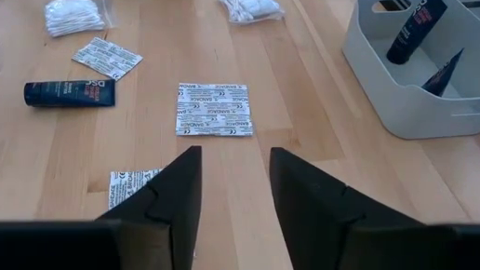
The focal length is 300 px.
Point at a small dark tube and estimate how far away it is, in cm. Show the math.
Location: (73, 93)
Edges: (69, 81), (69, 106)
Size in pixels = 106 - 81 = 25 px
Real size ≈ 3.2 cm
Depth = focal length × real size / size in pixels = 300 × 3.2 / 25 = 38.4 cm
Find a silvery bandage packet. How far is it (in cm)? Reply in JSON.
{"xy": [103, 56], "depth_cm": 43.5}
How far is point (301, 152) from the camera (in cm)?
34.1
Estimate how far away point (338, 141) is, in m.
0.352
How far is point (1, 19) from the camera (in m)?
0.491
